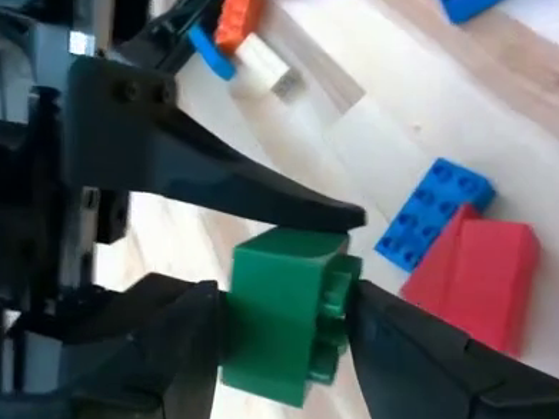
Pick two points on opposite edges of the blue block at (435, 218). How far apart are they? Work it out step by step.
Physical size ≈ 6.2 cm
Opposite edges: (401, 267), (470, 170)
Apparent size = √((470 − 401)² + (267 − 170)²) = 119 px
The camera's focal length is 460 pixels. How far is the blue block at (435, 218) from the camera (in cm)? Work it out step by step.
Depth = focal length × physical size ÷ apparent size = 460 × 6.2 ÷ 119 = 24.0 cm
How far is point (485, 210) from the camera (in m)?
0.251
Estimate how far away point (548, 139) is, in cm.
24.3
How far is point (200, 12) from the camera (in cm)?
45.5
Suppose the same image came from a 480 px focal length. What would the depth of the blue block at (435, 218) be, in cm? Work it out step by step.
Depth = focal length × physical size ÷ apparent size = 480 × 6.2 ÷ 119 = 25.0 cm
